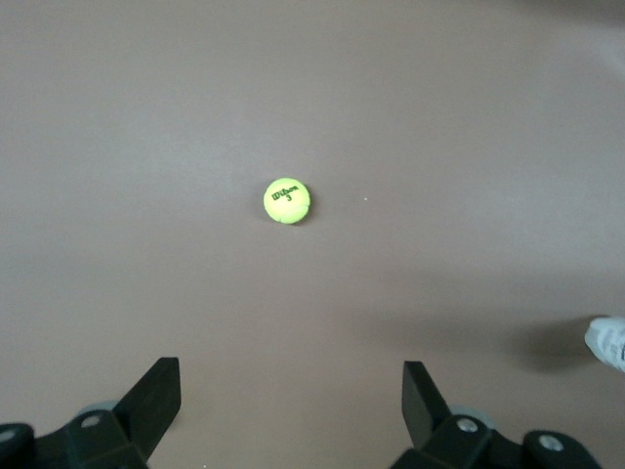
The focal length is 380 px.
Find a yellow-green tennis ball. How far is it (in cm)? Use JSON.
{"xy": [287, 197], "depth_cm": 55.1}
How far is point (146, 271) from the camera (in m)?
0.632
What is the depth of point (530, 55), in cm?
58.1
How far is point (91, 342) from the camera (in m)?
0.645
